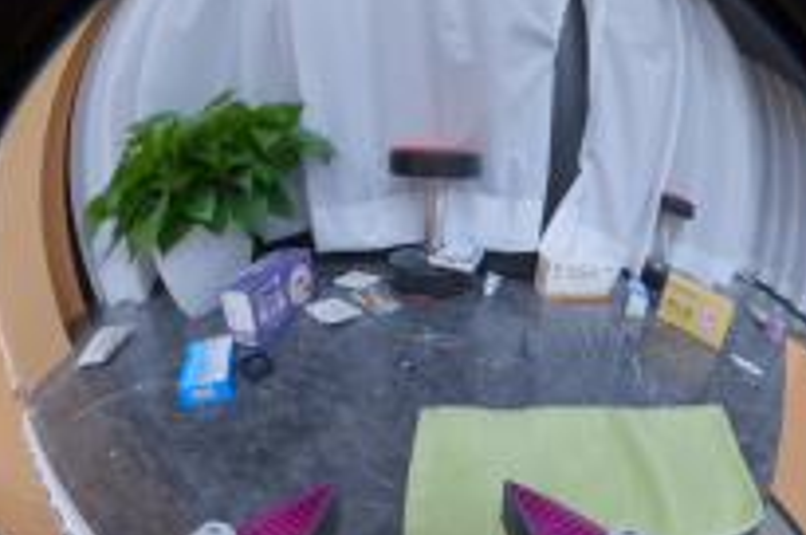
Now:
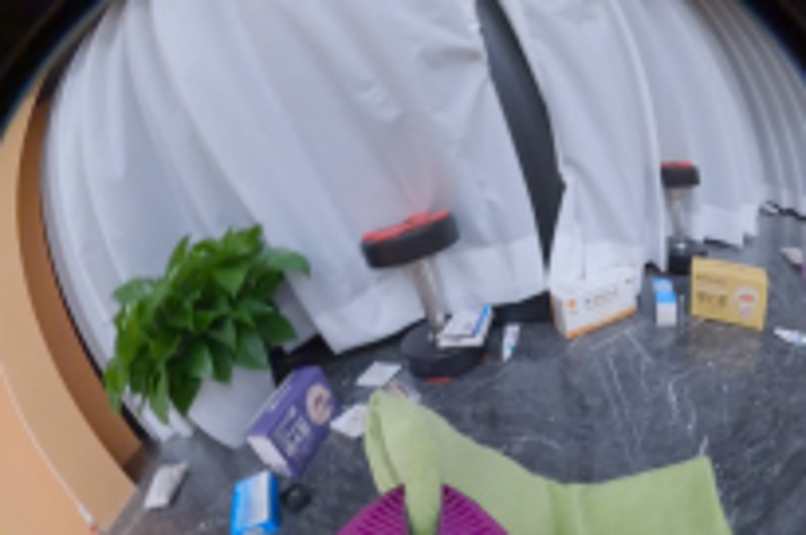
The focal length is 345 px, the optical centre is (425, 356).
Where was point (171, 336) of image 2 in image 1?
[185, 168]
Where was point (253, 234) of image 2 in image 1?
[294, 109]
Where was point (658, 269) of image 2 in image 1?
[632, 276]
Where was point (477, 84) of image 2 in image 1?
[542, 65]
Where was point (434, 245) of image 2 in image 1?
[459, 171]
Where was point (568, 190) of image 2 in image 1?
[581, 176]
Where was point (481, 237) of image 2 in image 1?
[494, 187]
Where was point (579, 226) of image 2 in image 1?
[581, 208]
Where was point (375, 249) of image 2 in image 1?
[406, 156]
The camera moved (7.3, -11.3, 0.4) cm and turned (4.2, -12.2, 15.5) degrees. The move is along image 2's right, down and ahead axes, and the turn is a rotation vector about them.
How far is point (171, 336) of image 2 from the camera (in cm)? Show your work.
Same point in image 1: (185, 168)
Lens distortion: too large to triangulate
Depth by eye ≈ 40.4 cm
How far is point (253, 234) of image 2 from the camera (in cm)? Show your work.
Same point in image 1: (294, 109)
Lens distortion: too large to triangulate
Depth by eye ≈ 50.5 cm
